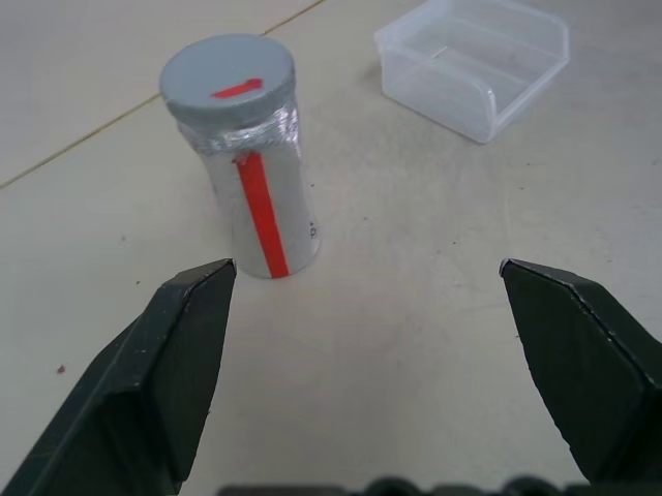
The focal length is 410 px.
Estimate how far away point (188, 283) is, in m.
0.08
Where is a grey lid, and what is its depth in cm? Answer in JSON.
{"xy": [217, 64], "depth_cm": 14.9}
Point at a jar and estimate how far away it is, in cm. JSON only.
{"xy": [229, 85], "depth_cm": 14.1}
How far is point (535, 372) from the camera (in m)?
0.09
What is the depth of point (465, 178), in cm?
24.4
